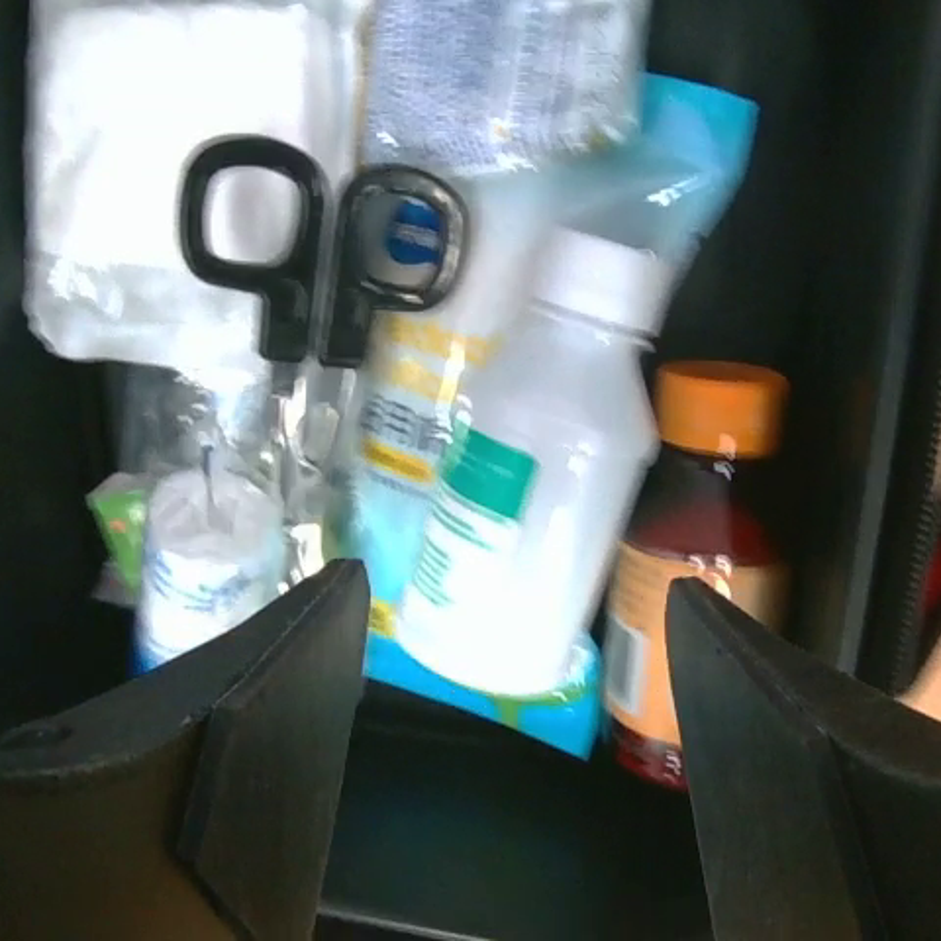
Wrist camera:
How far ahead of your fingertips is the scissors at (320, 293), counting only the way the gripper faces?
around 8.1 centimeters
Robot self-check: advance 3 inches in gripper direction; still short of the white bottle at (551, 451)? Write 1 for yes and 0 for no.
0
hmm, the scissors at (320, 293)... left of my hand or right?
left
